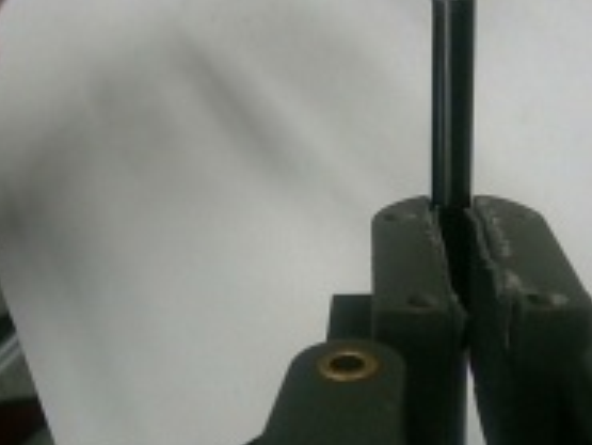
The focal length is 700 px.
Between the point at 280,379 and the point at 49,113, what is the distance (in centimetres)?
22.2

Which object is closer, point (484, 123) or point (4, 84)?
point (484, 123)

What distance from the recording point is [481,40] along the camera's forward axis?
10.01 inches

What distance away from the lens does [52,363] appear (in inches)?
11.21

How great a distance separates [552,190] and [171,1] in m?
0.243

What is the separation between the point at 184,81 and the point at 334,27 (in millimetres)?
78

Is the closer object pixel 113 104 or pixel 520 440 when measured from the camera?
pixel 520 440

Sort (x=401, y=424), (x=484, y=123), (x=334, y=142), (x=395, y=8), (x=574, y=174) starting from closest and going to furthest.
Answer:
(x=401, y=424), (x=574, y=174), (x=484, y=123), (x=334, y=142), (x=395, y=8)

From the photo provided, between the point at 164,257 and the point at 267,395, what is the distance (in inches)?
3.27

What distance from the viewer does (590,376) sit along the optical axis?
6.7 cm

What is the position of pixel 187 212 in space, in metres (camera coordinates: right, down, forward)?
(-0.042, -0.003, 0.290)

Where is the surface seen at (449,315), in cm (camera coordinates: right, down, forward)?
(1.8, 1.1, 7.8)

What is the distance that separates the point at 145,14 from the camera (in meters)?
0.384

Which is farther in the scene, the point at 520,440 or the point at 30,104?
the point at 30,104

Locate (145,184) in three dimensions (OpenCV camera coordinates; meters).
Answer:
(-0.063, -0.016, 0.313)

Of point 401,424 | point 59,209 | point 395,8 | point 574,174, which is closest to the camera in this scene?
point 401,424

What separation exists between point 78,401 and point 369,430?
0.746ft

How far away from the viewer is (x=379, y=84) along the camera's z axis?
0.887 ft

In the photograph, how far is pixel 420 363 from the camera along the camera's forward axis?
0.258ft

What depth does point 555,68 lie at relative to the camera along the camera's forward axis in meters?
0.230

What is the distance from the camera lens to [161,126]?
1.076 ft

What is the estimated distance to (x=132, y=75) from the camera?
361 mm

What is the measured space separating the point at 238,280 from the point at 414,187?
72 mm
